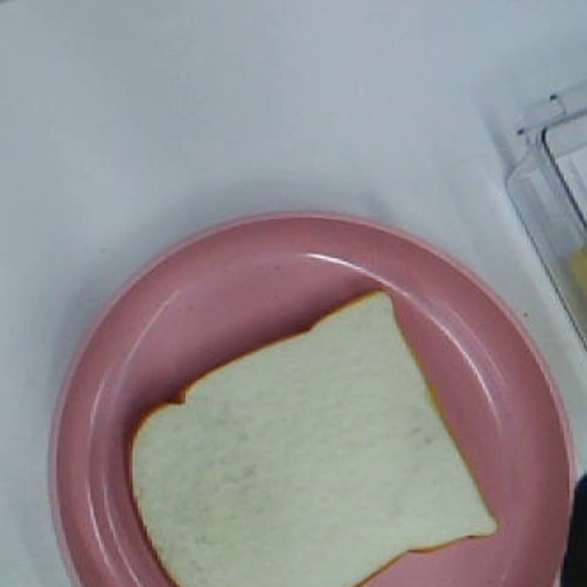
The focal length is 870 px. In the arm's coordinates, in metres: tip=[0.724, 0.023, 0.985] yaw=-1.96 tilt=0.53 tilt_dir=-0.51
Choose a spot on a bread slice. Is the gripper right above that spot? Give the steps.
Bread slice: at (304, 465)
Where the gripper would land: (165, 487)
Error right in the picture ≈ 0.055 m
Error up in the picture ≈ 0.010 m
Picture right, in the arm's axes = (cos(yaw), sin(yaw)) = (cos(-1.96), sin(-1.96)) = (-0.379, -0.925)
Picture up, in the arm's axes = (-sin(yaw), cos(yaw)) = (0.925, -0.379)
Move = error right * picture right + error up * picture up = 0.055 * (-0.379, -0.925) + 0.010 * (0.925, -0.379) = (-0.012, -0.055) m
New position = tip + move = (0.724, 0.023) + (-0.012, -0.055) = (0.712, -0.032) m
Distance to move = sqrt((-0.012)^2 + (-0.055)^2) = 0.056 m
Lined up (within 0.02 m)? 0.056 >= 0.02, so no
